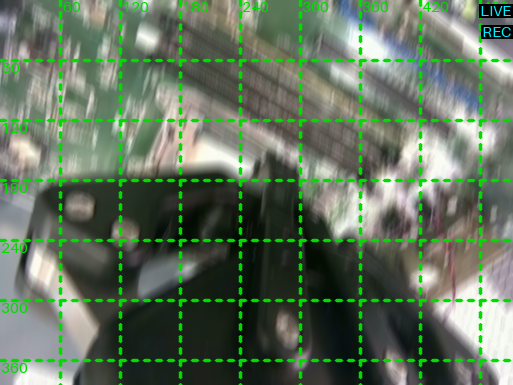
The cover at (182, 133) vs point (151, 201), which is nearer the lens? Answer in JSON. {"result": "point (151, 201)"}
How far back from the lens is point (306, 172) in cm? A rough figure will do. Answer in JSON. {"result_cm": 20}
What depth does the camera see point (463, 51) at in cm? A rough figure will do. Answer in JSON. {"result_cm": 10}
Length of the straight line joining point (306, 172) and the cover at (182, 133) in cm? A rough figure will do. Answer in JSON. {"result_cm": 8}
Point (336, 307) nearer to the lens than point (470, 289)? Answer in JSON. {"result": true}
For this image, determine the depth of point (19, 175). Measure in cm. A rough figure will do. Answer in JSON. {"result_cm": 22}
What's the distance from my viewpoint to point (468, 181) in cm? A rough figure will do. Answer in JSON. {"result_cm": 20}
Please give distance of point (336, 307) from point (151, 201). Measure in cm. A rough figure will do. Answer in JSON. {"result_cm": 5}
